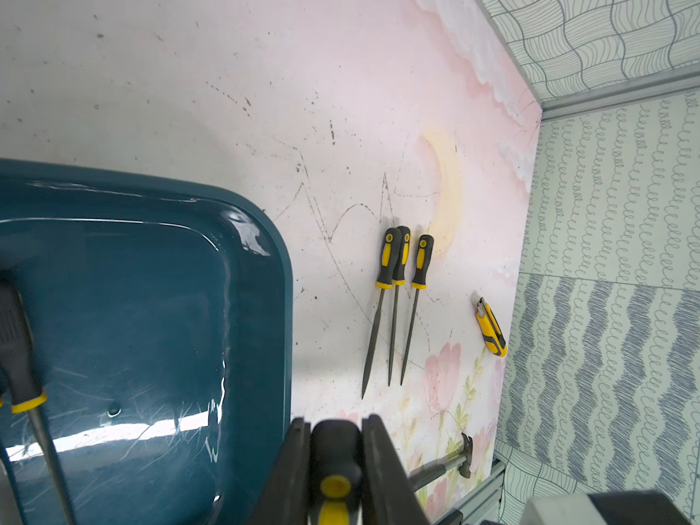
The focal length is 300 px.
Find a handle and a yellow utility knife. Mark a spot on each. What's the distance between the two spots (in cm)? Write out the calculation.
Handle: pixel (426, 241), depth ~ 36.3 cm
Yellow utility knife: pixel (495, 344), depth ~ 53.0 cm
Gap in the image plane ~ 23.3 cm
Depth gap = 53.0 - 36.3 = 16.7 cm
Straight-line distance = sqrt(gap in the image plane**2 + depth gap**2) = sqrt(23.3**2 + 16.7**2) = 28.7 cm
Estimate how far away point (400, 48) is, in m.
0.325
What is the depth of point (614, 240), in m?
0.575
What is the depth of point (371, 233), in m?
0.320
